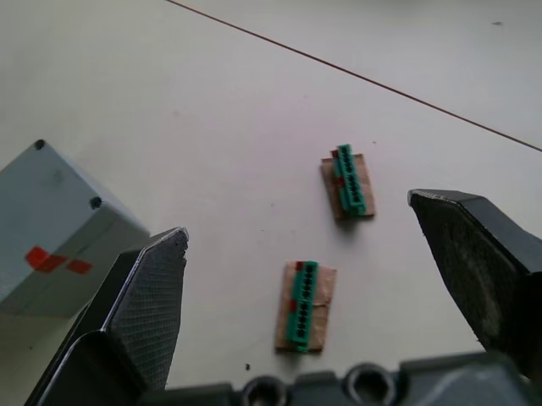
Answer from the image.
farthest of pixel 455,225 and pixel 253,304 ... Pixel 253,304.
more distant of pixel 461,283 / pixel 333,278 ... Pixel 333,278.
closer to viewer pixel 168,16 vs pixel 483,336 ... Pixel 483,336.
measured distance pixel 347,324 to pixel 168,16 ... 11.4 inches.
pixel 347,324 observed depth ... 7.0 inches.
